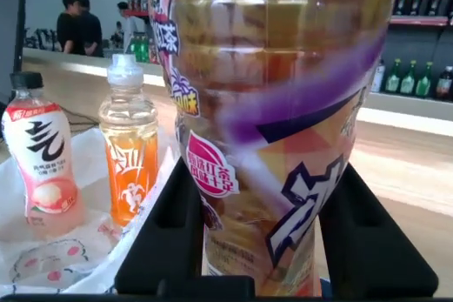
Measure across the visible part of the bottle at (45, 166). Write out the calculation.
Actual size ≈ 21.3 cm
Endpoints: (21, 72), (63, 234)
Size in pixels = √((63 − 21)² + (234 − 72)²) = 167 px
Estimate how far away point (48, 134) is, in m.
0.338
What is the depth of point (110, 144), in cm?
34.7
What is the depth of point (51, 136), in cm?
34.2
